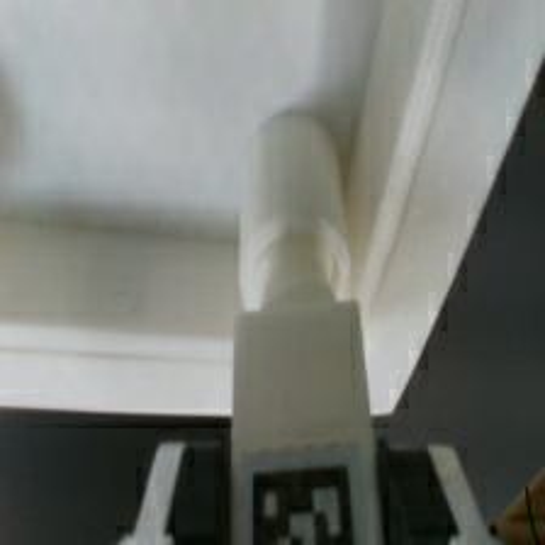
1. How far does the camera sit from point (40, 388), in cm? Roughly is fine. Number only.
13
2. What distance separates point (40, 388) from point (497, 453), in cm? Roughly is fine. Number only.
24
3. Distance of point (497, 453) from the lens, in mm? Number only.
237
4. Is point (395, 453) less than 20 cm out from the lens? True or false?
true
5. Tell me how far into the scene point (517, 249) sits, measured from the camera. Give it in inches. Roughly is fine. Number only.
6
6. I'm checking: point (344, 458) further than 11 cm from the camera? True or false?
false
